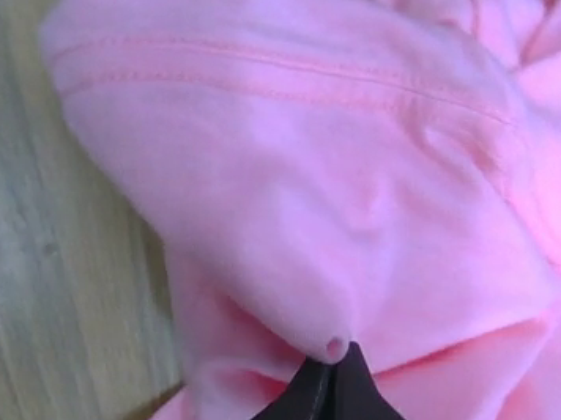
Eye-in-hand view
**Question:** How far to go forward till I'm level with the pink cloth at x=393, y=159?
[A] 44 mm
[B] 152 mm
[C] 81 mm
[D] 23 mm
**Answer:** A

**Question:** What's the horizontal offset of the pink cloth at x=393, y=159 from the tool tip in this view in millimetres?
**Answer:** 14 mm to the right

